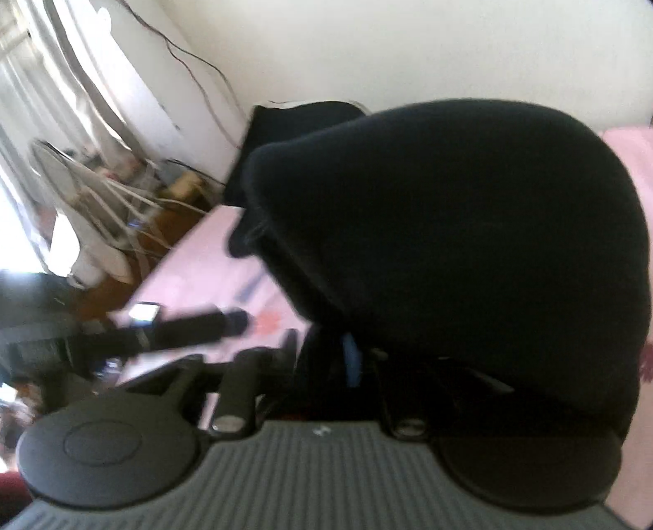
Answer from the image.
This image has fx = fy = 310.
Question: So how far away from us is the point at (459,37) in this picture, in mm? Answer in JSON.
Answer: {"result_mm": 304}

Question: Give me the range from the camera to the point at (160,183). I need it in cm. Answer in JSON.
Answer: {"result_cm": 67.0}

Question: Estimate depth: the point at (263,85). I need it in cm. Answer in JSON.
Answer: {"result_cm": 57.1}

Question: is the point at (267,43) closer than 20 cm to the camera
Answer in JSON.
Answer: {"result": false}

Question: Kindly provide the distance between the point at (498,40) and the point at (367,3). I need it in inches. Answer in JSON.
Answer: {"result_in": 7.8}

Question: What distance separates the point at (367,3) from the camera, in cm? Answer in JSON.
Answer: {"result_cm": 32.7}

